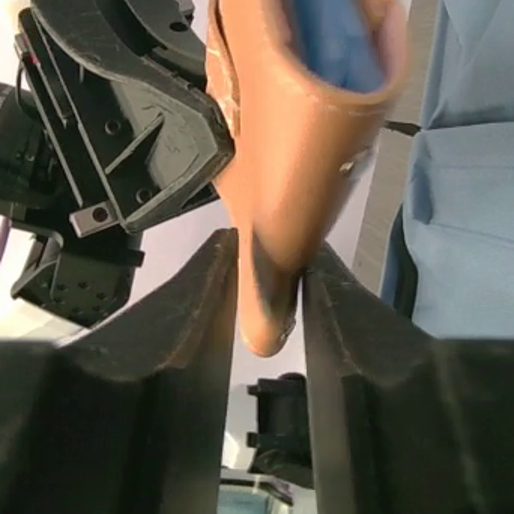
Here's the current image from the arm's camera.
**Tell me how far into the scene the blue fabric @ x=334, y=44 sits, measured from the camera.
A. 3.1 cm B. 5.3 cm C. 1.8 cm D. 9.1 cm**
D

**Sideways, where's the tan wallet @ x=304, y=133 compared to the fingertips?**
right: 0.7 cm

**Before grasping the blue fabric @ x=334, y=44, should you move the gripper right?
A. Yes B. No**
A

